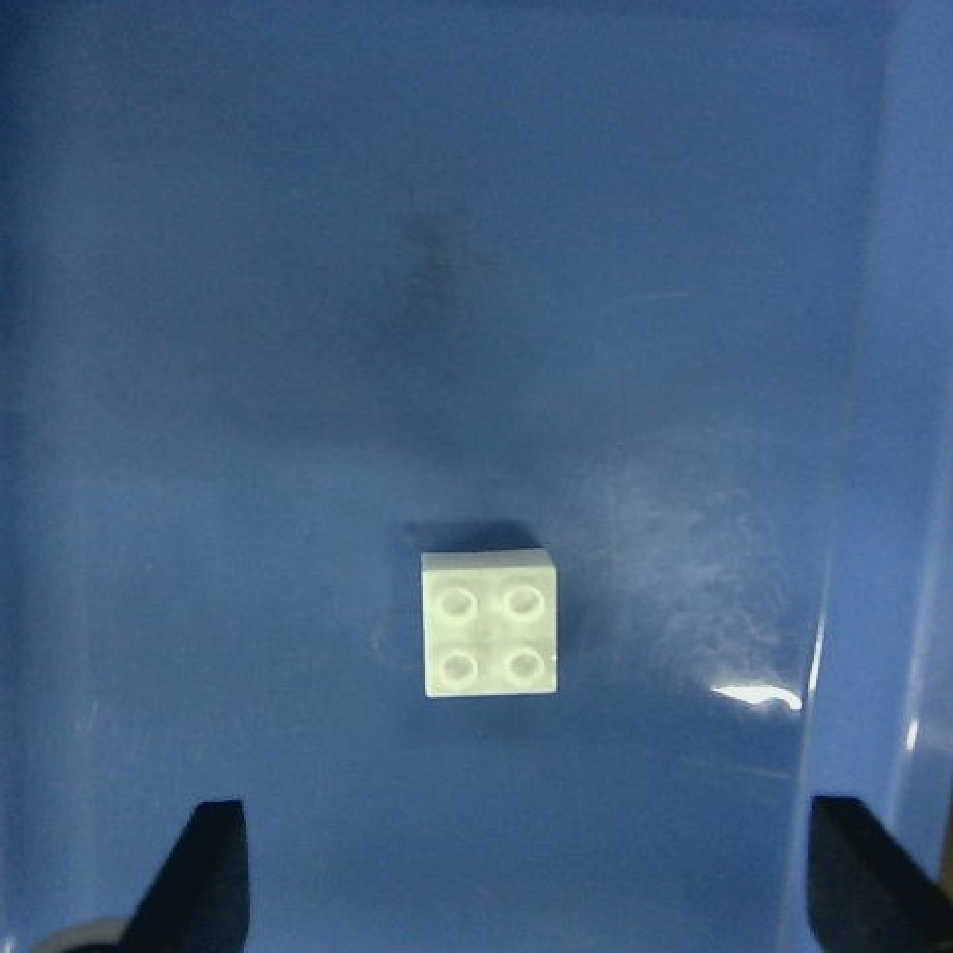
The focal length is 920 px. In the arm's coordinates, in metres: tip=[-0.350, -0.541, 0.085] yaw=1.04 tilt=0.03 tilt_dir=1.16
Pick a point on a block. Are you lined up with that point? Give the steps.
Block: at (487, 600)
Spot straight below the gripper: (504, 680)
Error right in the image ~ -0.004 m
Error up in the image ~ 0.021 m
Image right, in the arm's axes = (cos(yaw), sin(yaw)) = (cos(1.04), sin(1.04)) = (0.506, 0.862)
Image up, in the arm's axes = (-sin(yaw), cos(yaw)) = (-0.862, 0.506)
Move = error right * image right + error up * image up = -0.004 * (0.506, 0.862) + 0.021 * (-0.862, 0.506) = (-0.020, 0.007) m
Target = tip + move = (-0.350, -0.541) + (-0.020, 0.007) = (-0.370, -0.534) m
Length of the move = sqrt((-0.020)**2 + 0.007**2) = 0.021 m
Lined up (within 0.02 m)? 0.021 >= 0.02, so no
